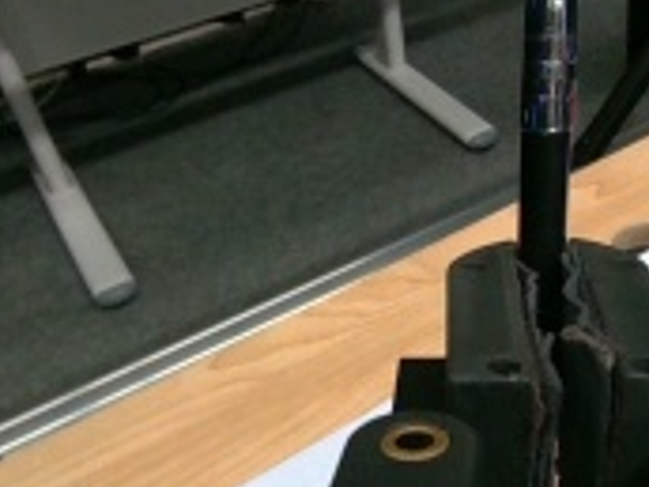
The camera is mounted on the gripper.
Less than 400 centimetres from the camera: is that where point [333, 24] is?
yes
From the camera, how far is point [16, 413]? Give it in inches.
50.8 inches
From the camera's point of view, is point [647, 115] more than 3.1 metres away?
no
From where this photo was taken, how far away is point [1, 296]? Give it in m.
1.508 metres
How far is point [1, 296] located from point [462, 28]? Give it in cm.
120.4 centimetres
